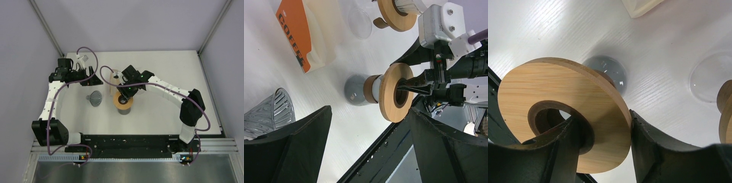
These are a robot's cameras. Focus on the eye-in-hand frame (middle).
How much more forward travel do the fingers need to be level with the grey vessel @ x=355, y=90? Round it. 18 centimeters
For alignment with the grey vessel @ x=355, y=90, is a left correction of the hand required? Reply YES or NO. YES
